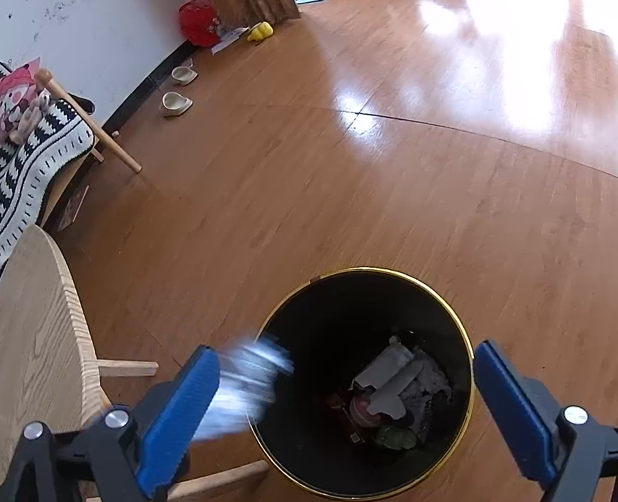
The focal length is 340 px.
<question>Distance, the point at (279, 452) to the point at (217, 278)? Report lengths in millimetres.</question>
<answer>527 mm</answer>
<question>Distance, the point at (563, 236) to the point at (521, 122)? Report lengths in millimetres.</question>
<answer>325 mm</answer>
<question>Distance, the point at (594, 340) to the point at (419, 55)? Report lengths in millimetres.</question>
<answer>960 mm</answer>
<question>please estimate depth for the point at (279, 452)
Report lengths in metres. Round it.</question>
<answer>0.31 m</answer>
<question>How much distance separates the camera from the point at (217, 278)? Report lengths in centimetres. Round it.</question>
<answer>78 cm</answer>
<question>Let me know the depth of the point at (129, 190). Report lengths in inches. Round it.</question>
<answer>48 in</answer>
